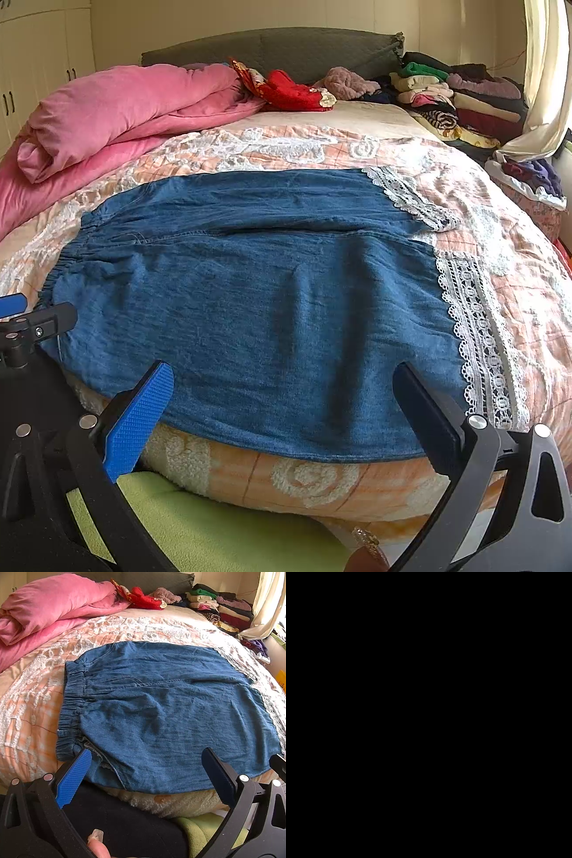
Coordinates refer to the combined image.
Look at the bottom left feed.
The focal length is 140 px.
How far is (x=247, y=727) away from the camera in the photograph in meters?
0.21

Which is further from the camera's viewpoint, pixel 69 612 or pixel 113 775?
pixel 69 612

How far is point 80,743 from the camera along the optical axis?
16.0 centimetres

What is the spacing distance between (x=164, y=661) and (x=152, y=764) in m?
0.23

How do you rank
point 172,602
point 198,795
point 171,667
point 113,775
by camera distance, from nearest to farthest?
1. point 113,775
2. point 198,795
3. point 171,667
4. point 172,602

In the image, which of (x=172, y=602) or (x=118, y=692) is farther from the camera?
(x=172, y=602)

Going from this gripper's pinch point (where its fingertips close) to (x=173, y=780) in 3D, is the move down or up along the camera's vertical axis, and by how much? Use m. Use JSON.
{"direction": "down", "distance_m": 0.055}

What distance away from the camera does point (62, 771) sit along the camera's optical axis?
0.07 metres

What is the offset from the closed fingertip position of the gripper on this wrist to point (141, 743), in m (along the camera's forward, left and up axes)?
(0.049, 0.004, -0.006)

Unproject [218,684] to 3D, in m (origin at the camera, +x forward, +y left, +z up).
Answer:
(0.262, -0.165, 0.068)

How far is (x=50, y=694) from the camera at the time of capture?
21.3cm

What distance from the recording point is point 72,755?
15.2cm

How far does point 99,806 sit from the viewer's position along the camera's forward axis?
13.4 centimetres

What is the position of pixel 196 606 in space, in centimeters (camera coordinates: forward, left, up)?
(120.7, -66.9, 137.8)

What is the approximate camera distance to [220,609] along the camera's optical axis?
44.14 inches

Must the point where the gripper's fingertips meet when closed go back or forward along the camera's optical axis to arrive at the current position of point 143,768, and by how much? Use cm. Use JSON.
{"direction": "forward", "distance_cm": 3.0}

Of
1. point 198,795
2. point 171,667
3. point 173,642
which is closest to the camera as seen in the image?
point 198,795

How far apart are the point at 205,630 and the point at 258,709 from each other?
1.916ft

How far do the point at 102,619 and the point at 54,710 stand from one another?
56.6cm

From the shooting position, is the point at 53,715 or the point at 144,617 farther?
the point at 144,617

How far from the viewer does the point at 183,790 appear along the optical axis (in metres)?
0.16

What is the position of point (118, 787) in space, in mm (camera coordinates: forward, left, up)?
(148, 30, -88)

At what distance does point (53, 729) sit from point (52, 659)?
24.1 cm

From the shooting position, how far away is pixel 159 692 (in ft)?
0.74

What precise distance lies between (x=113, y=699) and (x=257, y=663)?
2.116 feet

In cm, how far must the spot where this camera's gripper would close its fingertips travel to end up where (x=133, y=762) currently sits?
4.0

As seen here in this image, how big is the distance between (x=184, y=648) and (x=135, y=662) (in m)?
0.17
